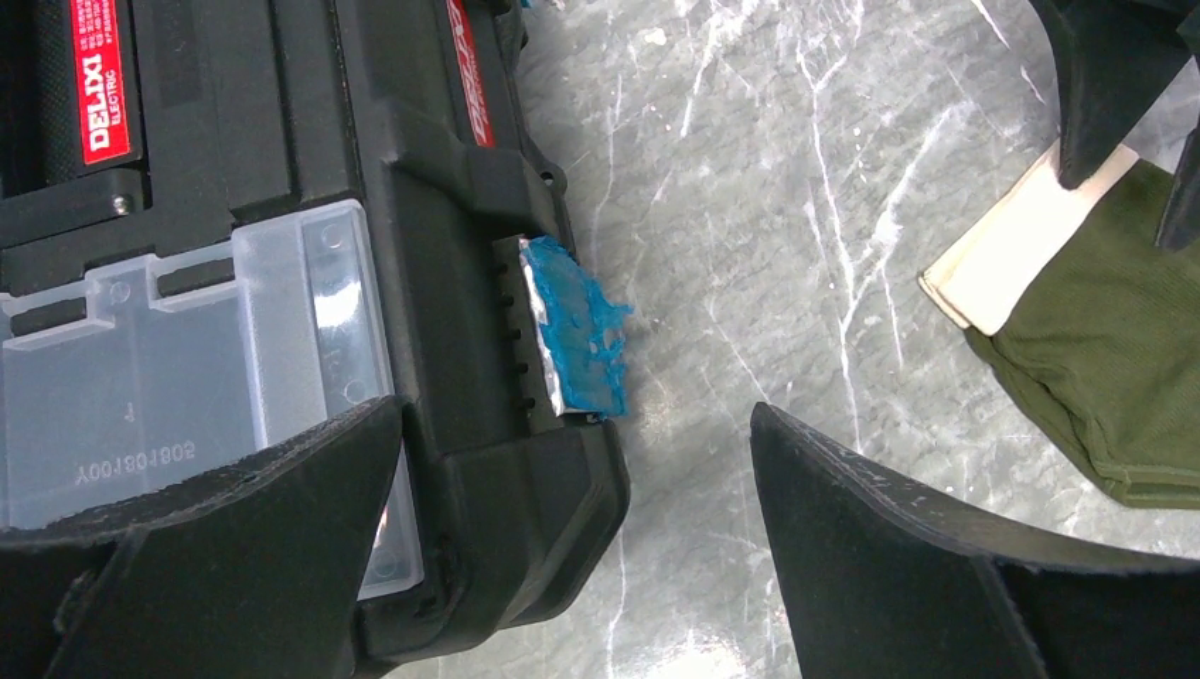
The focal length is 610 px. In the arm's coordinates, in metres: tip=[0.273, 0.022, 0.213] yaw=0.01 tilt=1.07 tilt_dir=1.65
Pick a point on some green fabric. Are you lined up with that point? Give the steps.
Green fabric: pixel (1093, 350)
Where the gripper would land, going straight down: (611, 430)
Gap right in the picture ≈ 0.243 m
Gap up in the picture ≈ 0.049 m
Picture right, in the arm's axes = (cos(yaw), sin(yaw)) = (cos(0.01), sin(0.01)) = (1.000, 0.010)
Picture up, in the arm's axes = (-sin(yaw), cos(yaw)) = (-0.010, 1.000)
Move = gap right × picture right + gap up × picture up = 0.243 × (1.000, 0.010) + 0.049 × (-0.010, 1.000) = (0.243, 0.051) m
New position = tip + move = (0.273, 0.022) + (0.243, 0.051) = (0.516, 0.073) m
Distance to move = √(0.243² + 0.051²) = 0.248 m
Lined up (within 0.02 m)? 0.248 ≥ 0.02, so no
